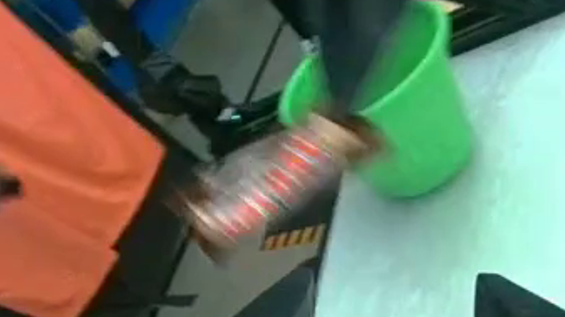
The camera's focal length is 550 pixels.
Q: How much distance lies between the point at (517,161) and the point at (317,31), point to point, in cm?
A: 31.3 cm
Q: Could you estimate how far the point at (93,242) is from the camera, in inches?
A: 84.6 in
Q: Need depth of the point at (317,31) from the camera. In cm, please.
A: 22.9 cm
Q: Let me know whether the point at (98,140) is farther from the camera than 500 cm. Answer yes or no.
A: no
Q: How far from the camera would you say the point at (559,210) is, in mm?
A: 406 mm
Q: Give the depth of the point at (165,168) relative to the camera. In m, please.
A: 2.643 m
